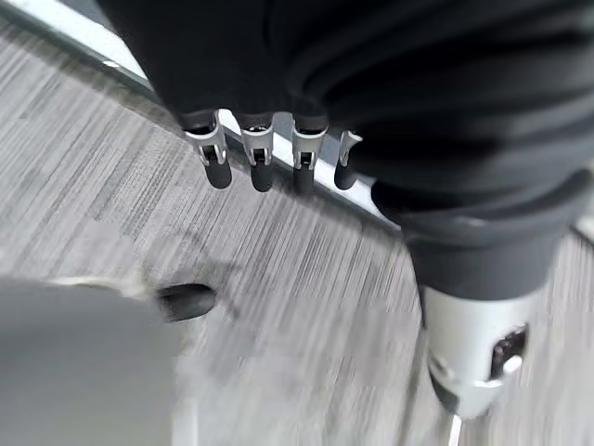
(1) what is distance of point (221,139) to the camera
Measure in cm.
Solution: 15.4 centimeters.
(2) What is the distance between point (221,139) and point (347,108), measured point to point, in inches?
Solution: 4.3 inches.
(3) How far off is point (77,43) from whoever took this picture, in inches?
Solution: 19.0 inches.
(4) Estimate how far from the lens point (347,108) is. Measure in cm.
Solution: 6.2 centimeters.
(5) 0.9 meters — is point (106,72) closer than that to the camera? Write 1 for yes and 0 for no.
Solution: 1
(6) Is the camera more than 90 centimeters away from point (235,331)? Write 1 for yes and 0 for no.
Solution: 0
